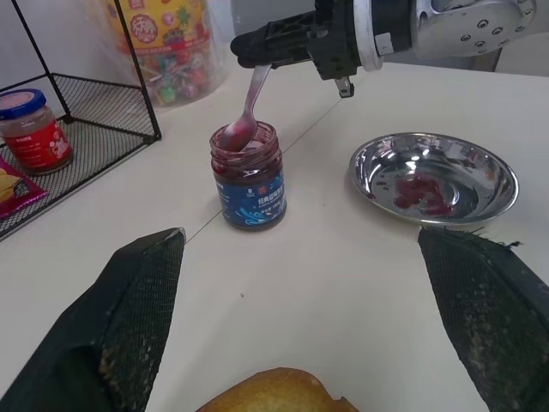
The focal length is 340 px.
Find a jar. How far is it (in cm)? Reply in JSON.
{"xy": [249, 175], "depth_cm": 25.4}
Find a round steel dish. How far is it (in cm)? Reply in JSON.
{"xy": [430, 179], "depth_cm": 32.0}
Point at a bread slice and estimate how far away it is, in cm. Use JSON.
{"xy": [283, 390], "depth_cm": 17.4}
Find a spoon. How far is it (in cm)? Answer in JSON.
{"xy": [238, 133], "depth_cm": 26.7}
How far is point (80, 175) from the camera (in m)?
0.386
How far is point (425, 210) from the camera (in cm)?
29.0
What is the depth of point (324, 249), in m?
0.273
